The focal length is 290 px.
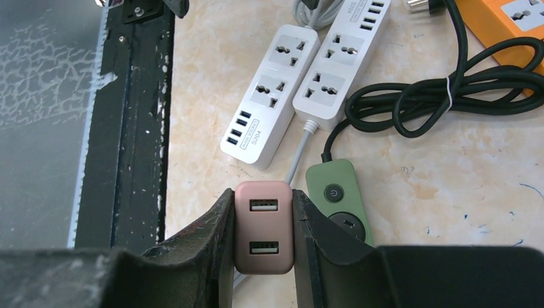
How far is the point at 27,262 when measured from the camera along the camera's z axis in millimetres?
33

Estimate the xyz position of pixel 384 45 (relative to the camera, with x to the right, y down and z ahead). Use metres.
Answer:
(0.127, -0.122, 0.323)

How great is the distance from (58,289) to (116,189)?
374mm

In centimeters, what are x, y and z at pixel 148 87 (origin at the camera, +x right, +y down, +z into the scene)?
(-17.1, -9.2, 40.2)

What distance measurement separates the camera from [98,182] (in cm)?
37.1

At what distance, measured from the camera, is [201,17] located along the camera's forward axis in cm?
42.0

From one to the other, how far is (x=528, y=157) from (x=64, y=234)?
20.03 inches

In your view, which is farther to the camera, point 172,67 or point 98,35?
point 98,35

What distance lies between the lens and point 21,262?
0.107 ft

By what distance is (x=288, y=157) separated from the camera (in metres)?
0.314

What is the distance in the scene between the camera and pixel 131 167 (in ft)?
1.204

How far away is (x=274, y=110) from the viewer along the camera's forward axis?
296mm

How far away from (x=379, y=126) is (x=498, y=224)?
0.131 metres

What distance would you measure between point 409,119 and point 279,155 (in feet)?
0.442

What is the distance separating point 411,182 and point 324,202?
87 mm

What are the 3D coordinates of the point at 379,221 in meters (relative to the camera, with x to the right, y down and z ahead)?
(0.101, 0.064, 0.269)

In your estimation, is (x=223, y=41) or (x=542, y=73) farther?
(x=223, y=41)

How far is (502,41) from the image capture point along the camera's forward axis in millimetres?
264

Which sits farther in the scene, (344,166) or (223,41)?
(223,41)

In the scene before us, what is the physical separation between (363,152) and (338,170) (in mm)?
45

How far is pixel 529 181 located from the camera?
245 millimetres

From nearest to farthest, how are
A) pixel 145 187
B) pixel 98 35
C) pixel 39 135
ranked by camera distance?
pixel 145 187
pixel 39 135
pixel 98 35

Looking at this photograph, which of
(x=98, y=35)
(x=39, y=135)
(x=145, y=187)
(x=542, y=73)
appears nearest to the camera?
(x=542, y=73)
